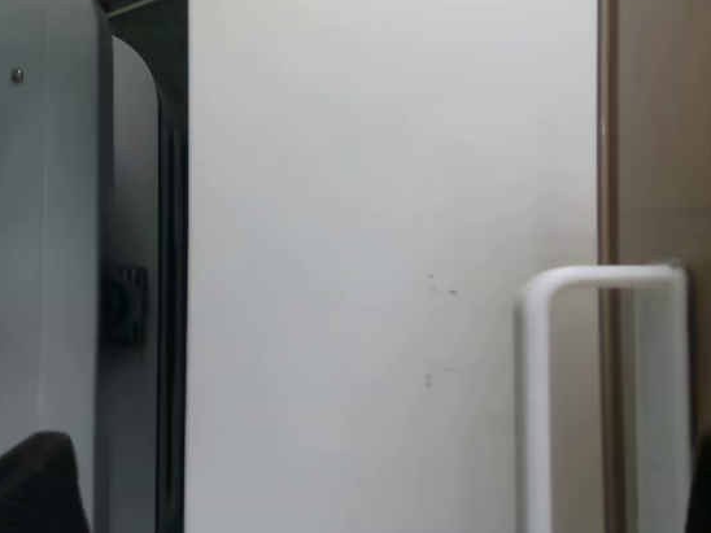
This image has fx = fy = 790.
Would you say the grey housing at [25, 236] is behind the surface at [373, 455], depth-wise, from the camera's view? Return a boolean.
True
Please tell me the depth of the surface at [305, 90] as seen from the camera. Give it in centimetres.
Around 32.1 centimetres
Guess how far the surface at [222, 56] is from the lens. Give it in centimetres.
Around 32.1 centimetres
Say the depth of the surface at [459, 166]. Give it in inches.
Around 12.6 inches
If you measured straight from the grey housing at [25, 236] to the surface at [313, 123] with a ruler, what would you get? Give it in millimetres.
Around 218 millimetres
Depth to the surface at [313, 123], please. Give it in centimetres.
Around 32.1 centimetres
